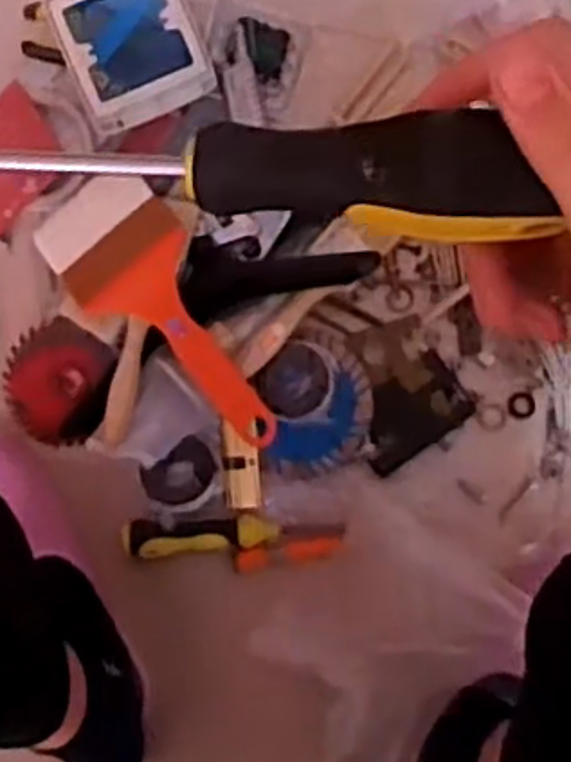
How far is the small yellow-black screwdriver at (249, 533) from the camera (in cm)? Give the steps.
Opposite edges: (125, 538), (344, 534)
Real size across the view ~ 16.4 cm
Size in pixels = sqrt((344 - 125)**2 + (538 - 534)**2) = 219 px
Focal length ~ 1060 px
Distance from the camera = focal length * real size / size in pixels = 1060 * 16.4 / 219 = 79.4 cm
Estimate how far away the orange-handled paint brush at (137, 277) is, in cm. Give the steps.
Opposite edges: (51, 212), (273, 435)
Real size across the view ~ 23.4 cm
Size in pixels = sqrt((273 - 51)**2 + (435 - 212)**2) = 315 px
Distance from the camera = focal length * real size / size in pixels = 1060 * 23.4 / 315 = 78.7 cm
